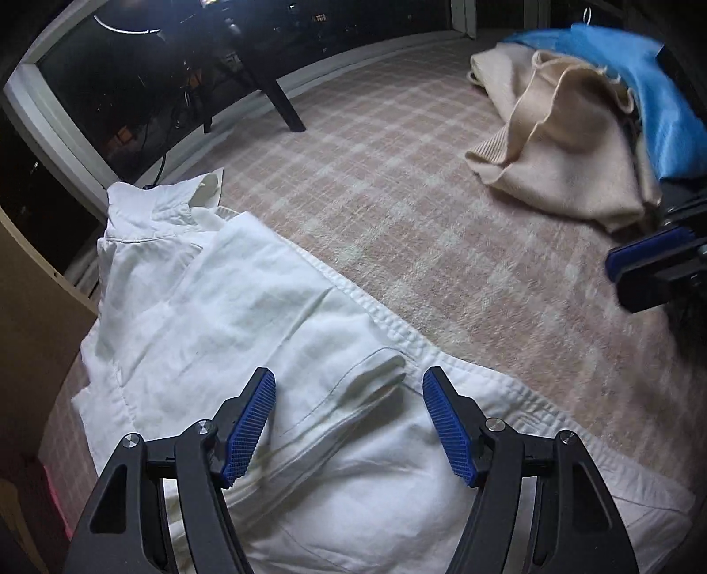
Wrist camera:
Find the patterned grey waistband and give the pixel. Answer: I can't answer that: there isn't a patterned grey waistband in the photo.
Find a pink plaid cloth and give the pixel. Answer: (420, 212)
